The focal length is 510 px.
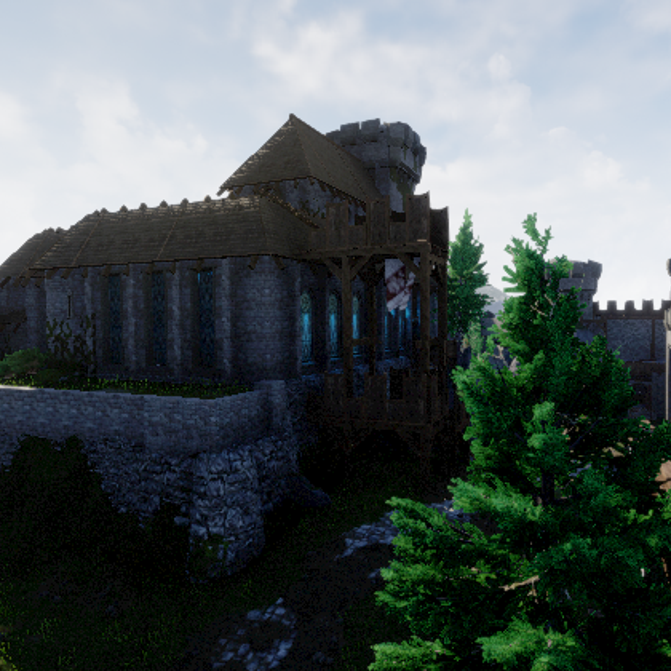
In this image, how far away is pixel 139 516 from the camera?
2077cm

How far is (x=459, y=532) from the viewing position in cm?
661

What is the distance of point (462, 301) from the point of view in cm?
4446

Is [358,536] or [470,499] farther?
[358,536]

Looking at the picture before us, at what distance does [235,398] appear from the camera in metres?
20.6

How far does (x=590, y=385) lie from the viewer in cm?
617

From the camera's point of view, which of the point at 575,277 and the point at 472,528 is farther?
the point at 575,277

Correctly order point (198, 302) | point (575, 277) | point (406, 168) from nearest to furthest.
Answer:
point (198, 302)
point (406, 168)
point (575, 277)

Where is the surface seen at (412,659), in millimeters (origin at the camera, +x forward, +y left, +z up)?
(7669, -1199, -4943)

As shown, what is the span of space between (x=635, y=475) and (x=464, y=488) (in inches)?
88.6

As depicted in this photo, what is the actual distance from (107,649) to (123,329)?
1589 cm

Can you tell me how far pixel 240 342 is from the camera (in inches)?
973

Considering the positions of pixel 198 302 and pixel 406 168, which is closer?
pixel 198 302

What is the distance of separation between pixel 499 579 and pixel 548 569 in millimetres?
1492

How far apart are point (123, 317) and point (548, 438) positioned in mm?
26169

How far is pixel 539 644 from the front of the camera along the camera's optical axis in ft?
16.8

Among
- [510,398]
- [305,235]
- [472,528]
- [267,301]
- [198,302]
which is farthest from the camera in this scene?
[305,235]

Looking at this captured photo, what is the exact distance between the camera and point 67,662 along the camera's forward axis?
15.6 meters

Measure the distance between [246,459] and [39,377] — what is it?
1702 cm

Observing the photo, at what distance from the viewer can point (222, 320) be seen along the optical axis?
24592mm

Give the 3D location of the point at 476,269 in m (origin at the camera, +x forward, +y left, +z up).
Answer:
(49.31, -14.03, 6.55)

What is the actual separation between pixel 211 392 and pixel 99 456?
5153 mm

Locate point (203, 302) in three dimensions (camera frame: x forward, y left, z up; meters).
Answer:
(25.68, 6.30, 1.59)
